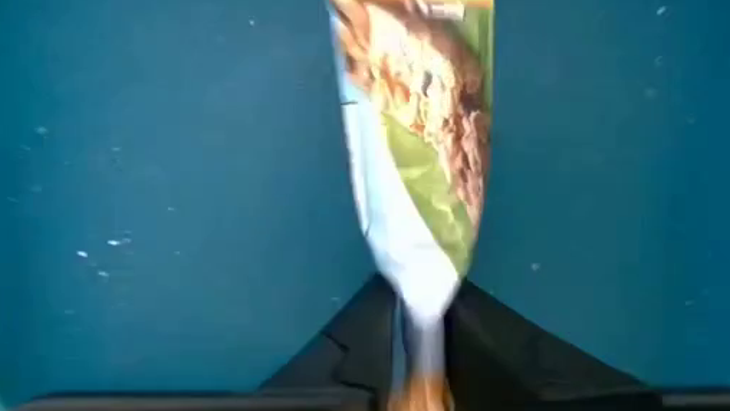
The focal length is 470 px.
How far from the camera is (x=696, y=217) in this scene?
0.429 feet

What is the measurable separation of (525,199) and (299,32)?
80 millimetres

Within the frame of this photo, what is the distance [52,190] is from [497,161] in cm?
13.6

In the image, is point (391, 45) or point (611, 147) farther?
point (611, 147)

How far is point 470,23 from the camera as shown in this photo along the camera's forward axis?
0.083 metres

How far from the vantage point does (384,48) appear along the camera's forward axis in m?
0.082

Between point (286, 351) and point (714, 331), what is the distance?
0.128m

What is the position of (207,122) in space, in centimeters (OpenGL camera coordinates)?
(-4.6, 2.4, -13.7)

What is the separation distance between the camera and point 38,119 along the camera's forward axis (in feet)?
0.461

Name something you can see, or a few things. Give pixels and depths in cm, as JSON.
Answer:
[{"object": "tan-and-green granola bar", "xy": [414, 114], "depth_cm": 8.3}]

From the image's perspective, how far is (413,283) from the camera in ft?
0.279

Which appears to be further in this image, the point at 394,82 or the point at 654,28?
the point at 654,28

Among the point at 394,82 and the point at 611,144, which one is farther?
the point at 611,144

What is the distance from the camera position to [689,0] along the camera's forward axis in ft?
0.403

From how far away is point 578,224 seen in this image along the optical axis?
0.135m

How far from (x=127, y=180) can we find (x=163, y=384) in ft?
0.218

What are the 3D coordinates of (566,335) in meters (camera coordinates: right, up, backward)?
(0.061, -0.039, -0.139)

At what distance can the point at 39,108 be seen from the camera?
140 mm
